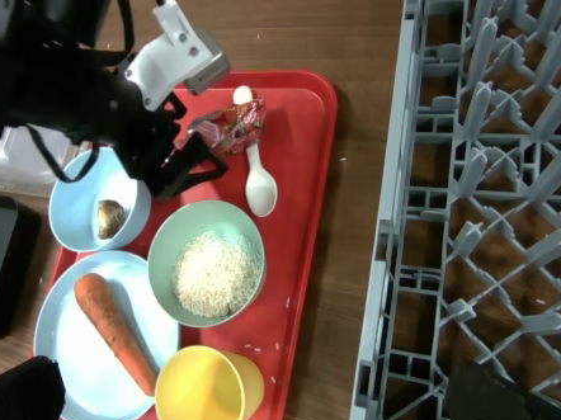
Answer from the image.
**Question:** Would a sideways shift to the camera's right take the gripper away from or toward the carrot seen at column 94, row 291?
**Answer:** away from

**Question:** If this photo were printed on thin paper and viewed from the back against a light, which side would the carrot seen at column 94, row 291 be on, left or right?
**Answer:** right

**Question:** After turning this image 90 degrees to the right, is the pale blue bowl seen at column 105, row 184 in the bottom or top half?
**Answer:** top

